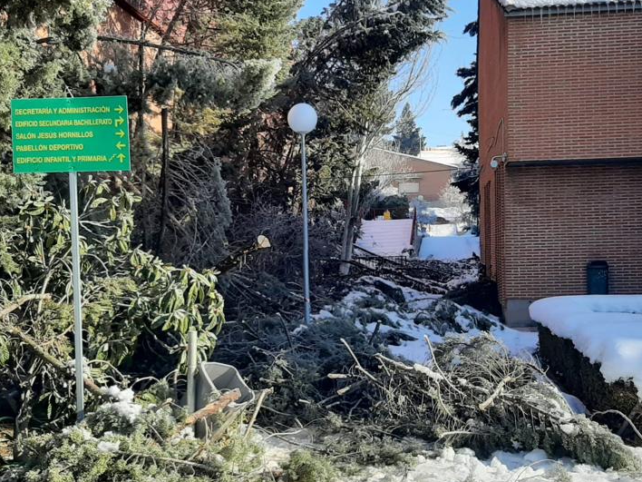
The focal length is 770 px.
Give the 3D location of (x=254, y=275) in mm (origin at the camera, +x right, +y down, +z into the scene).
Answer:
(-995, 521, 11567)

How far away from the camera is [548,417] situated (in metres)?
5.91

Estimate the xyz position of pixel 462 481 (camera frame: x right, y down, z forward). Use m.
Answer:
(0.96, 1.64, 5.19)

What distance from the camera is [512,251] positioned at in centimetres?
1462

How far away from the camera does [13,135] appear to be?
560cm

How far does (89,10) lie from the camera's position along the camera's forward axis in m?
7.39

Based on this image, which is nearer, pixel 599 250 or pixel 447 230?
pixel 599 250

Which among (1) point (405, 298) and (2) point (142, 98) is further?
(1) point (405, 298)

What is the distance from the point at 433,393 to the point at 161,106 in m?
5.66

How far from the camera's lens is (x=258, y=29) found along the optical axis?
15.1 meters

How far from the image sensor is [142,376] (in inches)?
295

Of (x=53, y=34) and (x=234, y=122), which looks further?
(x=234, y=122)

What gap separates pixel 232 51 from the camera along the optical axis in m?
14.0

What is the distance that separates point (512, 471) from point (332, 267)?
38.7 ft

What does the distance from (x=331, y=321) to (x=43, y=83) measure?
12.7 ft

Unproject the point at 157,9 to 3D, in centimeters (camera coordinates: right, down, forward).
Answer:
(-317, -447, 1522)

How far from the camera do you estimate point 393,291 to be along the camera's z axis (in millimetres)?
14791

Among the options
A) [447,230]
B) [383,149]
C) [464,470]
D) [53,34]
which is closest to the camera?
[464,470]

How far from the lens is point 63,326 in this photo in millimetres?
6419

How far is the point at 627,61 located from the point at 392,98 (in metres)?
9.43

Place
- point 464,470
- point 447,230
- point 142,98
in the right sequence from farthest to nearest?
point 447,230
point 142,98
point 464,470

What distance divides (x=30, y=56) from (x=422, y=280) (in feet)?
37.6

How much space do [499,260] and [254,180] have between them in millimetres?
6290
